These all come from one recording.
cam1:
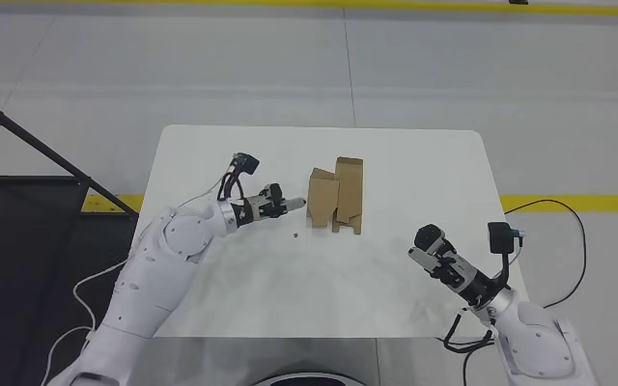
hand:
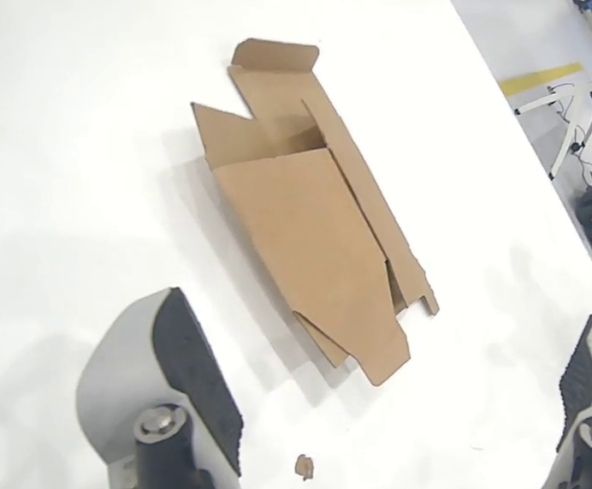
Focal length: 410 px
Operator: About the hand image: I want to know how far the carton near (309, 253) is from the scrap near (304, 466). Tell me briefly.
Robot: Roughly 4in.
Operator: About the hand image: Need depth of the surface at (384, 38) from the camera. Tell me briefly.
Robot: Depth: 17in.
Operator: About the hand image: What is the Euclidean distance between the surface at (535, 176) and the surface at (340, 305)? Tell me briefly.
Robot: 18in or so.
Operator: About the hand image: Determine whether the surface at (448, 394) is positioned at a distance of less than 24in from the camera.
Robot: Yes
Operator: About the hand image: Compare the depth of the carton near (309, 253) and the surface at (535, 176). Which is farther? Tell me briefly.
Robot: The surface at (535, 176) lies farther out.
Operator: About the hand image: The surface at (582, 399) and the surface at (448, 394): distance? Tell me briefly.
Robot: It comes to 9in.
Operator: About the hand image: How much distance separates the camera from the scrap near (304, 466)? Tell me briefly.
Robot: About 8in.
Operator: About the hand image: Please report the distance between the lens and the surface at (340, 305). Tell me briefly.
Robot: About 9in.
